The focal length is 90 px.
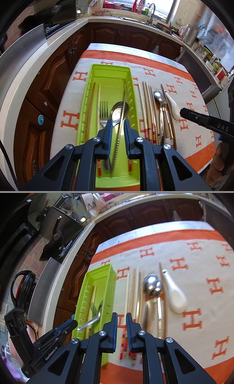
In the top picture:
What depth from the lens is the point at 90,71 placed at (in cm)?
23.5

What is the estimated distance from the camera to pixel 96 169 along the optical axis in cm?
14.7

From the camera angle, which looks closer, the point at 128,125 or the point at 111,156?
the point at 128,125

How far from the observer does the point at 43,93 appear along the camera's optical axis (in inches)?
10.10

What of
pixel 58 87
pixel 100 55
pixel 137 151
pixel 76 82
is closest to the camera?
pixel 137 151

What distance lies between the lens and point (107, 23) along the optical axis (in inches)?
24.20

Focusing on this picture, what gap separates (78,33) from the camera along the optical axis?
479 mm

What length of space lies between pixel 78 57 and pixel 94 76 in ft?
1.58

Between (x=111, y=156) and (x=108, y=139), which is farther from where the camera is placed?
(x=111, y=156)

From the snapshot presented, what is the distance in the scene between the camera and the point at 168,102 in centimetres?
27.7

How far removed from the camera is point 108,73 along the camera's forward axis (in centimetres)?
27.7

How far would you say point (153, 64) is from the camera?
1.290ft

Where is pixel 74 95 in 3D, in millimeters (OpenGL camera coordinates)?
(-120, 11, -237)

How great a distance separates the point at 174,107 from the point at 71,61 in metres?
0.61

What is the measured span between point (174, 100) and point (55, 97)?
0.52 metres

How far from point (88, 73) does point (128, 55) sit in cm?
21.9

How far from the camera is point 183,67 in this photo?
0.49m

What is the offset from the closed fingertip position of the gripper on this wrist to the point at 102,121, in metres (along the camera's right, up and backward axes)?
(-0.033, -0.018, -0.079)

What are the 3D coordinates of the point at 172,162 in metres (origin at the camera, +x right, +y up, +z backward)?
(0.041, -0.046, -0.044)

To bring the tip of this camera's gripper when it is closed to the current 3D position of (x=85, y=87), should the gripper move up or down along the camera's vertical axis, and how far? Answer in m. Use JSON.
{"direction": "up", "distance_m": 0.063}

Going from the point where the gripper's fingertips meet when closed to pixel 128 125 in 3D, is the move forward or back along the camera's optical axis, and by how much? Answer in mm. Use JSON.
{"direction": "back", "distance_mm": 26}

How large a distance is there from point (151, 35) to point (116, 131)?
0.97 meters

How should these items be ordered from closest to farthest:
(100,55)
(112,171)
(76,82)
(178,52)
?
(112,171) < (76,82) < (100,55) < (178,52)

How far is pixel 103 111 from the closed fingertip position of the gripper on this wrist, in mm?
99

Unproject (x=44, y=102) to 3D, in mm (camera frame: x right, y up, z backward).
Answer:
(-276, -10, -267)

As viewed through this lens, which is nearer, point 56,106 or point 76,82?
point 76,82

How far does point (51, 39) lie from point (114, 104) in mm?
386
